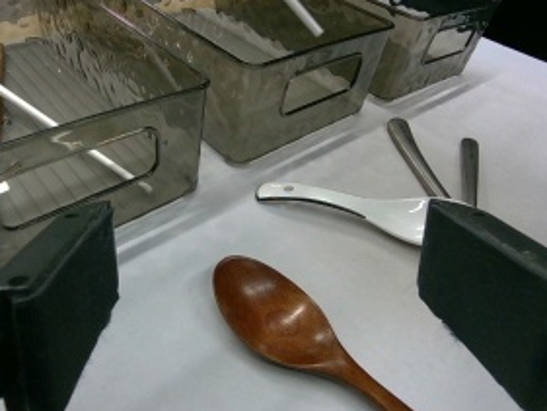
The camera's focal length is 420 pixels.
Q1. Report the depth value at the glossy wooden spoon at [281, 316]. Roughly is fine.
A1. About 20 cm from the camera.

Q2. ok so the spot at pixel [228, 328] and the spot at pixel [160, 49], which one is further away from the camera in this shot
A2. The spot at pixel [160, 49], by depth.

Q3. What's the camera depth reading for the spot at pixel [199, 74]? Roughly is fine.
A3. Roughly 22 cm.

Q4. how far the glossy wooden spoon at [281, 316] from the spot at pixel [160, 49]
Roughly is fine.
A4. ~16 cm

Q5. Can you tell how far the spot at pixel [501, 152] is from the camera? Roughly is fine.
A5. The spot at pixel [501, 152] sits about 37 cm away.

